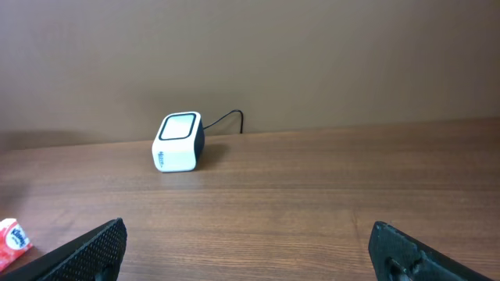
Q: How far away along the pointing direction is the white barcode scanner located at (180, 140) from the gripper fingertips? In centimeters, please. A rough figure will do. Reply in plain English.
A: Ignoring sideways offset, the white barcode scanner located at (180, 140) is ahead of the fingertips along the gripper's axis by 38cm.
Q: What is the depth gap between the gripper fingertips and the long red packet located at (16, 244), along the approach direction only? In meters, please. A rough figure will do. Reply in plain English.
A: Measured along the approach axis, the fingertips are short of the long red packet located at (16, 244) by 0.18m.
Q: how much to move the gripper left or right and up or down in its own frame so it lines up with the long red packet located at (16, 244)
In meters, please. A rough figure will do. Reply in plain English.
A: In the gripper's frame, pointing the fingers straight at the long red packet located at (16, 244) calls for a shift of 0.32m to the left and 0.21m down.
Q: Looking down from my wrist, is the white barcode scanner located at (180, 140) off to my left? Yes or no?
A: Yes.
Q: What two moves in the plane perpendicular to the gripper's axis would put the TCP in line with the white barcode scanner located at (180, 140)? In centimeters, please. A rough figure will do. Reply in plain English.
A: In the gripper frame, pointing the fingers straight at the white barcode scanner located at (180, 140) calls for a shift of 14cm to the left and 14cm down.
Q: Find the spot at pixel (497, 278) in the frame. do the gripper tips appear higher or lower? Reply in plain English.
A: In the frame, the gripper tips appear higher than the spot at pixel (497, 278).
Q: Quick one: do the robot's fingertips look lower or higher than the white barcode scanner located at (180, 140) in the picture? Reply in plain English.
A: In the picture, the robot's fingertips appear lower than the white barcode scanner located at (180, 140).
